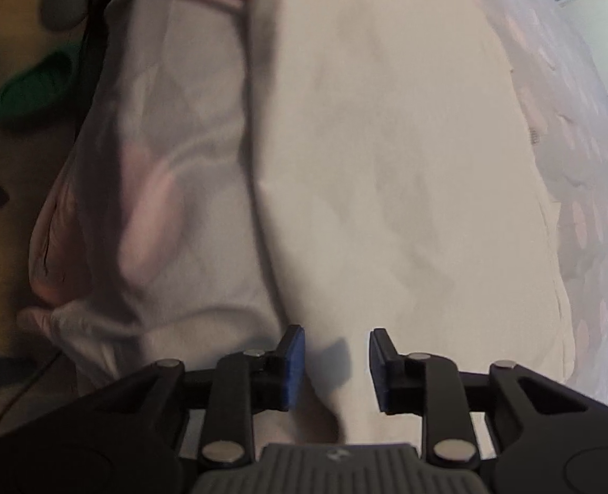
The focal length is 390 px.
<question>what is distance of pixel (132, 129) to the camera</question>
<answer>About 176 millimeters</answer>
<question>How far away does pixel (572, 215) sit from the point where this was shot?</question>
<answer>About 475 millimeters</answer>
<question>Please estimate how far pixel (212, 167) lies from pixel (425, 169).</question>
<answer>About 158 millimeters</answer>
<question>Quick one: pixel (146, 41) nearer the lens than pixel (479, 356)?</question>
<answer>Yes</answer>
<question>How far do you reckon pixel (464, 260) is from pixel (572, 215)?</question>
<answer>About 337 millimeters</answer>
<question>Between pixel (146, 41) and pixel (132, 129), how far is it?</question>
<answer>About 55 millimeters</answer>
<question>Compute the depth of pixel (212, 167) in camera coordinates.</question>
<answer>About 187 millimeters</answer>
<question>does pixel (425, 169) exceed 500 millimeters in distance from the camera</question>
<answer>No</answer>
